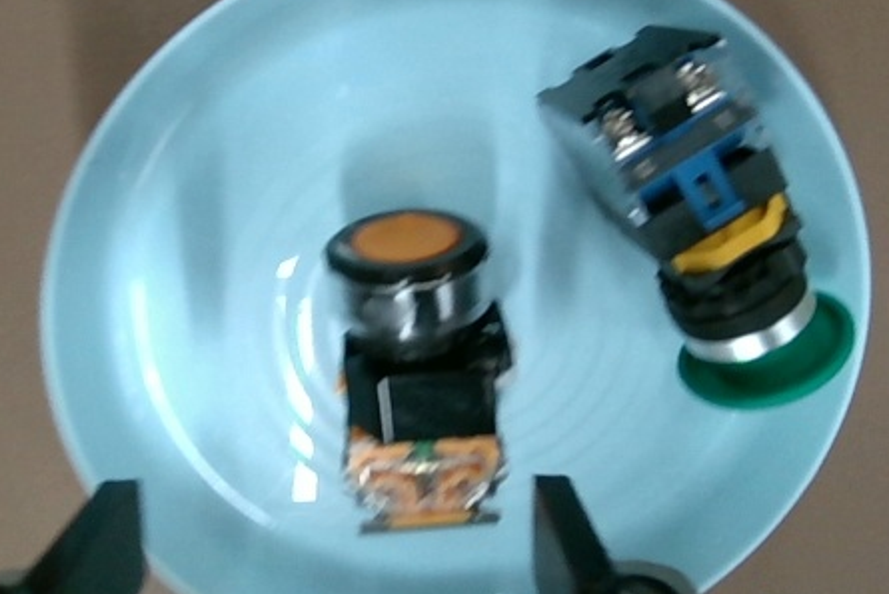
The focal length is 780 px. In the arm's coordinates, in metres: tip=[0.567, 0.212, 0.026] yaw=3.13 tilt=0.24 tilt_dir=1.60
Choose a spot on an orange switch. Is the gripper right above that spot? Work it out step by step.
Orange switch: at (416, 367)
Spot straight below the gripper: (342, 480)
Gap right in the picture ~ 0.017 m
Gap up in the picture ~ 0.028 m
Picture right, in the arm's axes = (cos(yaw), sin(yaw)) = (cos(3.13), sin(3.13)) = (-1.000, 0.012)
Picture up, in the arm's axes = (-sin(yaw), cos(yaw)) = (-0.012, -1.000)
Move = gap right * picture right + gap up * picture up = 0.017 * (-1.000, 0.012) + 0.028 * (-0.012, -1.000) = (-0.017, -0.028) m
Target = tip + move = (0.567, 0.212) + (-0.017, -0.028) = (0.550, 0.184) m
Distance to move = sqrt((-0.017)**2 + (-0.028)**2) = 0.033 m
Lined up (within 0.02 m)? 0.033 >= 0.02, so no
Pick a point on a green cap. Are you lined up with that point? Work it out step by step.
Green cap: at (778, 367)
Spot straight below the gripper: (342, 480)
Gap right in the picture ~ 0.092 m
Gap up in the picture ~ 0.027 m
Picture right, in the arm's axes = (cos(yaw), sin(yaw)) = (cos(3.13), sin(3.13)) = (-1.000, 0.012)
Picture up, in the arm's axes = (-sin(yaw), cos(yaw)) = (-0.012, -1.000)
Move = gap right * picture right + gap up * picture up = 0.092 * (-1.000, 0.012) + 0.027 * (-0.012, -1.000) = (-0.092, -0.026) m
Target = tip + move = (0.567, 0.212) + (-0.092, -0.026) = (0.475, 0.186) m
Distance to move = sqrt((-0.092)**2 + (-0.026)**2) = 0.096 m
Lined up (within 0.02 m)? 0.096 >= 0.02, so no
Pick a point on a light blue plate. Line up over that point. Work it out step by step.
Light blue plate: at (204, 163)
Spot straight below the gripper: (342, 480)
Gap right in the picture ~ -0.030 m
Gap up in the picture ~ 0.067 m
Picture right, in the arm's axes = (cos(yaw), sin(yaw)) = (cos(3.13), sin(3.13)) = (-1.000, 0.012)
Picture up, in the arm's axes = (-sin(yaw), cos(yaw)) = (-0.012, -1.000)
Move = gap right * picture right + gap up * picture up = -0.030 * (-1.000, 0.012) + 0.067 * (-0.012, -1.000) = (0.029, -0.067) m
Target = tip + move = (0.567, 0.212) + (0.029, -0.067) = (0.596, 0.145) m
Distance to move = sqrt(0.029**2 + (-0.067)**2) = 0.073 m
Lined up to begin with (within 0.02 m)? 0.073 >= 0.02, so no
